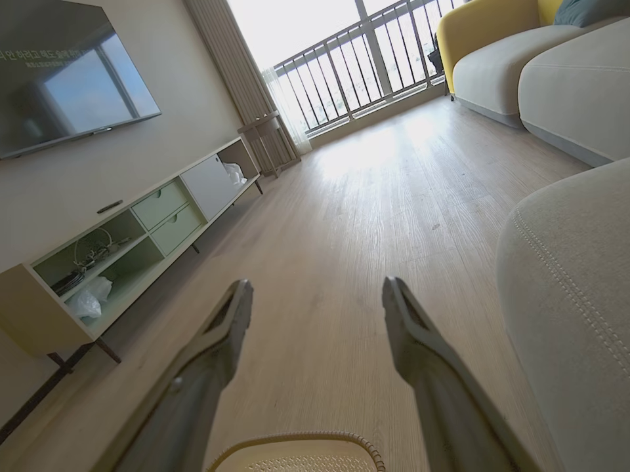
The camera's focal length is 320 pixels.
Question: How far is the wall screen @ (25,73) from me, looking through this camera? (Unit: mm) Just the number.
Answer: 1397

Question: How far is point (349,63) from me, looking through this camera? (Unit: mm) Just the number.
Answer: 3110

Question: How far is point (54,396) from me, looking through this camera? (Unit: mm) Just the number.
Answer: 1235

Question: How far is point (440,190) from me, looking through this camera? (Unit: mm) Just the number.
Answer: 1305

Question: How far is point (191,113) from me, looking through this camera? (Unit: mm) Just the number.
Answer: 2506

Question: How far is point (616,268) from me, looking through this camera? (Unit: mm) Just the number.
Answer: 270

